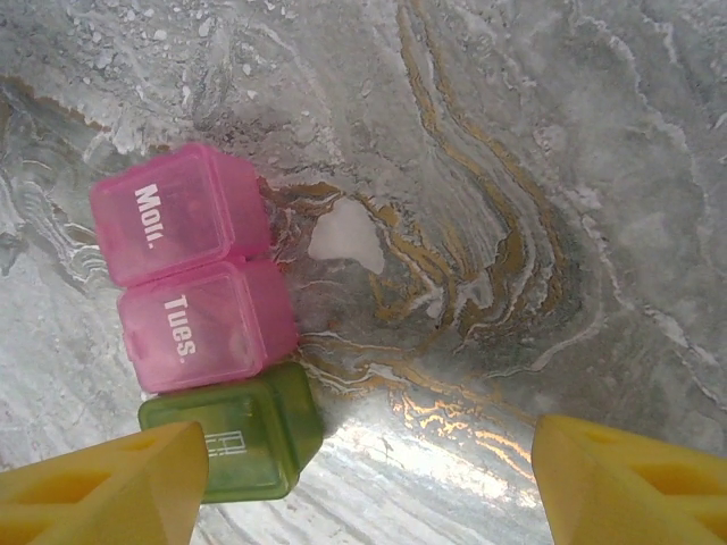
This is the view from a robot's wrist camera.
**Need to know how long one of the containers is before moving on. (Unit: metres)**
Approximately 0.043 m.

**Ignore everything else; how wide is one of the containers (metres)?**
Approximately 0.028 m.

